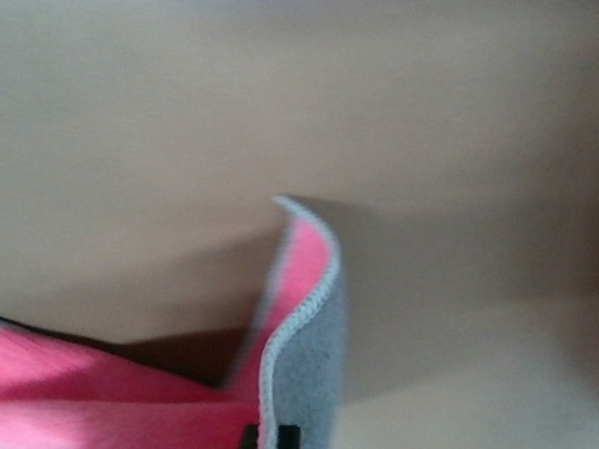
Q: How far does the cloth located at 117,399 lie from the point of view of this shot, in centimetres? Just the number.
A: 22.9
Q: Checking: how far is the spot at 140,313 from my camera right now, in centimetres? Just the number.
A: 22.8
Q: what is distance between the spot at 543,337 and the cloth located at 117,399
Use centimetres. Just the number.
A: 17.9
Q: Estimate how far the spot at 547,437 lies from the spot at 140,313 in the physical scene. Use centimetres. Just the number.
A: 20.1
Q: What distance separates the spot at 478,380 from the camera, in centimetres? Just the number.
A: 25.1
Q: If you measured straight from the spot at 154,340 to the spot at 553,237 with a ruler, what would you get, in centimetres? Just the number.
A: 16.3
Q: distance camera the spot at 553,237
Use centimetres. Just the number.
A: 21.6
